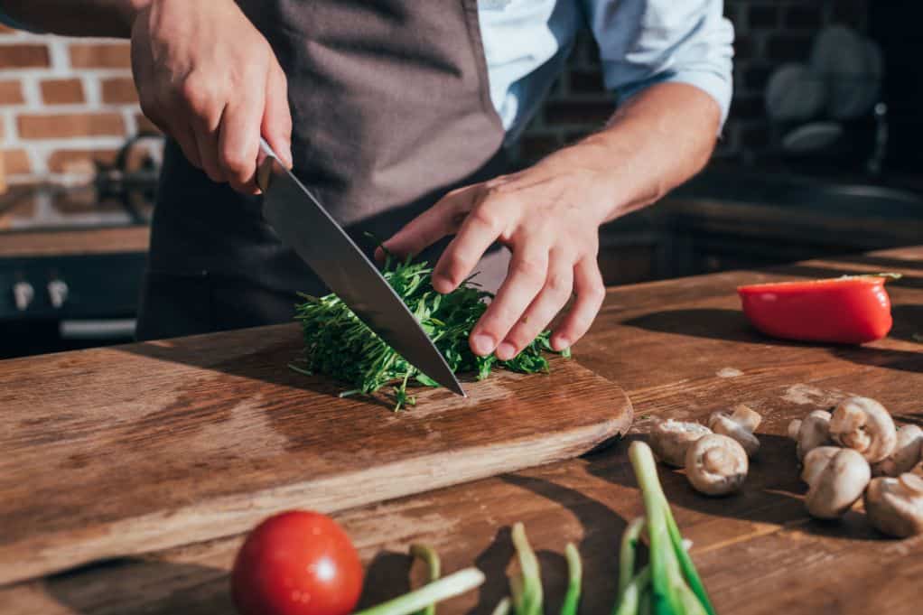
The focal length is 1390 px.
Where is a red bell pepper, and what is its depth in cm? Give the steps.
Pixel: (821, 309)
Opposite edges: (743, 306), (889, 309)
Span in pixels = sqrt((889 - 743)**2 + (309 - 306)**2) = 146 px
Physical span ~ 11.3 cm
Depth = focal length * physical span / span in pixels = 1390 * 11.3 / 146 = 107.6 cm
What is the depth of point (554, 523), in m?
0.817
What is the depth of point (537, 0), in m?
1.200
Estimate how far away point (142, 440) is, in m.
0.890
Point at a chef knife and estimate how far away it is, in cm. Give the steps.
Pixel: (345, 267)
Opposite edges: (260, 139), (460, 395)
Span in pixels = sqrt((460 - 260)**2 + (395 - 139)**2) = 325 px
Physical span ~ 22.1 cm
Depth = focal length * physical span / span in pixels = 1390 * 22.1 / 325 = 94.5 cm
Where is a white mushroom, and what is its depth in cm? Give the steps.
Pixel: (834, 481)
Opposite edges: (814, 517), (853, 450)
Span in pixels = sqrt((853 - 814)**2 + (517 - 450)**2) = 78 px
Physical span ~ 4.4 cm
Depth = focal length * physical span / span in pixels = 1390 * 4.4 / 78 = 78.4 cm
